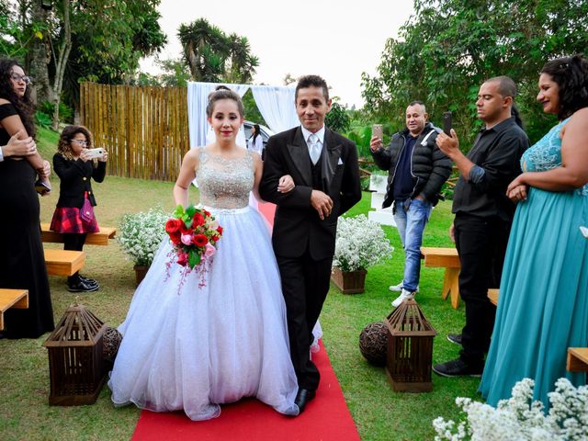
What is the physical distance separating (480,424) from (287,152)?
2.23 meters

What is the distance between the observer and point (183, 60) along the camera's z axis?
40969 millimetres

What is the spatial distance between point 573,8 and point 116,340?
40.5 feet

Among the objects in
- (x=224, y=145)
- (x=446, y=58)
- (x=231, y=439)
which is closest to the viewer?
(x=231, y=439)

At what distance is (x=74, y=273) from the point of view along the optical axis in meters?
5.37

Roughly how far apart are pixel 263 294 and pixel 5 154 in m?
2.46

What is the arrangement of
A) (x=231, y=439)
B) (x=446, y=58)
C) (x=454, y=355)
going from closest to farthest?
(x=231, y=439), (x=454, y=355), (x=446, y=58)

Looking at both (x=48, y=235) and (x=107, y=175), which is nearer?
(x=48, y=235)

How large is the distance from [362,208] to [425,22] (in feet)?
20.8

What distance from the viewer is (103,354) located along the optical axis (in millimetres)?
3570

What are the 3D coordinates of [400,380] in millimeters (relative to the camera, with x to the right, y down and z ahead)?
(799, 1207, 3604)

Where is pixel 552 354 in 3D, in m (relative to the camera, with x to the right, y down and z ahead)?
(1.53, 0.79, 2.82)

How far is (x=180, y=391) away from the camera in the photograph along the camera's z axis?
10.3 feet

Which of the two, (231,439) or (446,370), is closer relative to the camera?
(231,439)

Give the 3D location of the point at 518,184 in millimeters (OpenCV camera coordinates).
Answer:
(1454, -235, 3098)

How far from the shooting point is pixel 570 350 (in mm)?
2615

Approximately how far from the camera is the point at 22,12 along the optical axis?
1578cm

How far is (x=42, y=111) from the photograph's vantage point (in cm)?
1864

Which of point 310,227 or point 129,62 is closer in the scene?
point 310,227

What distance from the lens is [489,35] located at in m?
12.1

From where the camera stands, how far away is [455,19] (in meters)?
12.7

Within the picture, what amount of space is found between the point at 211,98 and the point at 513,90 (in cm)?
222

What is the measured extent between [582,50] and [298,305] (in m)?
11.4
